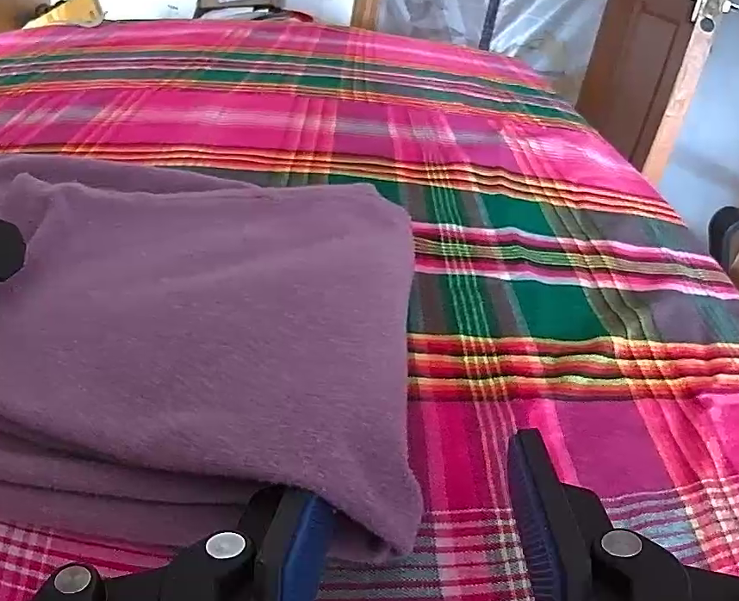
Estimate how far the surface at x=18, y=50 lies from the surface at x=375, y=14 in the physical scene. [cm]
111.9
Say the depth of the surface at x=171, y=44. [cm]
48.1
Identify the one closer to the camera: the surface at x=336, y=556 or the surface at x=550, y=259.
surface at x=336, y=556
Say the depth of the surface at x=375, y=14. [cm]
136.0
